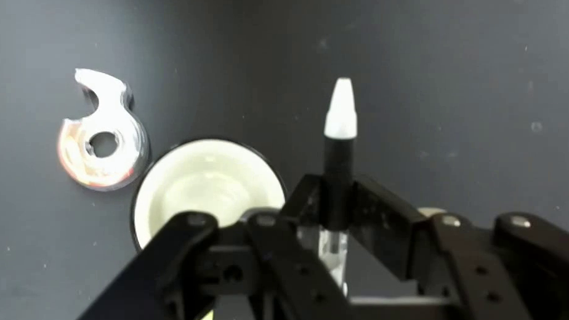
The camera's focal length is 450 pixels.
depth margin the point at column 418, row 97 over the point at column 159, row 252: 30.9cm
camera-to-point at column 549, row 34 distance: 46.2cm
the pen located at column 339, row 162 vs the point at column 292, row 220 depth delta: 3.2cm
front-most of the point at column 151, row 20, the point at column 456, row 10: The point at column 151, row 20
spatial distance the pen located at column 339, row 162 to the point at column 151, row 20: 28.0cm
